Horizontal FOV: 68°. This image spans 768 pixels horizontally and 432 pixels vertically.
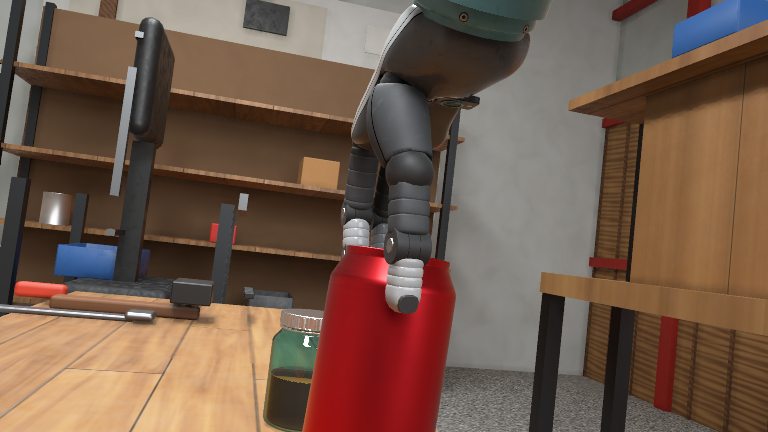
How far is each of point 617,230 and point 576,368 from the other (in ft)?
4.963

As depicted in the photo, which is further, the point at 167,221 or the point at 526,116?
the point at 526,116

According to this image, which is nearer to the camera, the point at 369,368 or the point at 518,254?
the point at 369,368

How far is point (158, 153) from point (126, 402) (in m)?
4.187

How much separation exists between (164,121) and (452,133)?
7.090 feet

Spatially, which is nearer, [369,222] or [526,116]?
[369,222]

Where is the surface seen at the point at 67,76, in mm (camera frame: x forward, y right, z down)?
(3920, -2172, -957)

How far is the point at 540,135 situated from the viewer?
19.648ft

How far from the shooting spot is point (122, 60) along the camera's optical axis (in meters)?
4.486

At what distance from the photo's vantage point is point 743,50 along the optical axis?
1870mm

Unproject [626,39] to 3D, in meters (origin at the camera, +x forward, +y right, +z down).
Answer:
(6.137, 2.606, -1.897)

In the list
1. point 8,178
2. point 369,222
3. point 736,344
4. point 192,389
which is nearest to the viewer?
point 369,222

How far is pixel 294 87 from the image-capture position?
480.4 cm

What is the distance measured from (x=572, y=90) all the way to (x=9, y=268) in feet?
17.580

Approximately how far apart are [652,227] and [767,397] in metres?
2.586

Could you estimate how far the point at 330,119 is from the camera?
14.143 feet

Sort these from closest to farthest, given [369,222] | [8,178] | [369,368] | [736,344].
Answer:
1. [369,368]
2. [369,222]
3. [736,344]
4. [8,178]

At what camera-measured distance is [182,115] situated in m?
4.581

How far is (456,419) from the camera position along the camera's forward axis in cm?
382.3

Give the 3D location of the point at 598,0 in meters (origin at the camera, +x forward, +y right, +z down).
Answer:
(6.208, 2.332, -2.343)

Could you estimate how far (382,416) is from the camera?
0.258 meters

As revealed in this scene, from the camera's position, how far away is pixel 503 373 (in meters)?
5.629

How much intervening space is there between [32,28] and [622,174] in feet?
18.469
